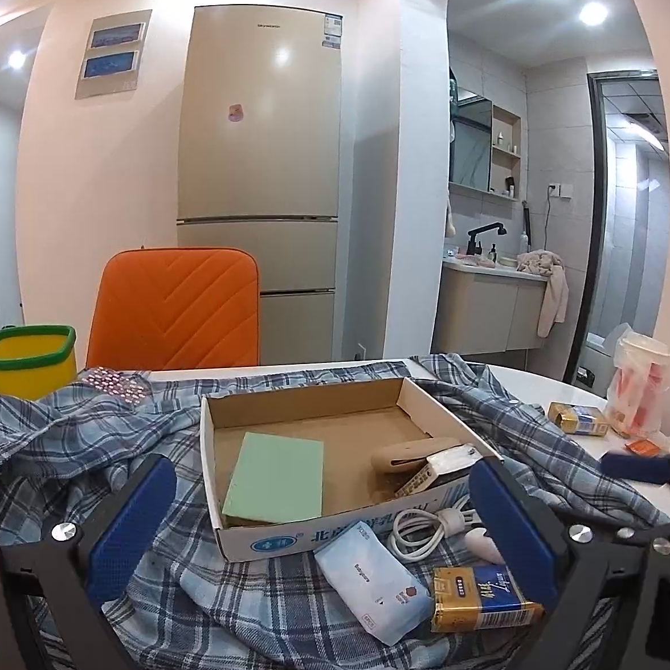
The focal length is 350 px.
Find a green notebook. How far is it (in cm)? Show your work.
Position in the image: (276, 477)
Edges: (232, 473), (322, 485)
Apparent size = sqrt((322 - 232)^2 + (485 - 473)^2) = 91 px
Actual size ≈ 7.0 cm
Depth = focal length * actual size / apparent size = 350 * 7.0 / 91 = 26.9 cm
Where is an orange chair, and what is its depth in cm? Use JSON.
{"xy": [176, 312], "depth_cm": 56.7}
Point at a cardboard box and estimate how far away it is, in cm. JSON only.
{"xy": [322, 523], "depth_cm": 21.5}
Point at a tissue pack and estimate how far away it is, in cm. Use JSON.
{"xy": [373, 580], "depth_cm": 17.3}
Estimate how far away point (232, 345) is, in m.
0.551
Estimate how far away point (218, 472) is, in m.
0.299
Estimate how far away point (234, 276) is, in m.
0.548
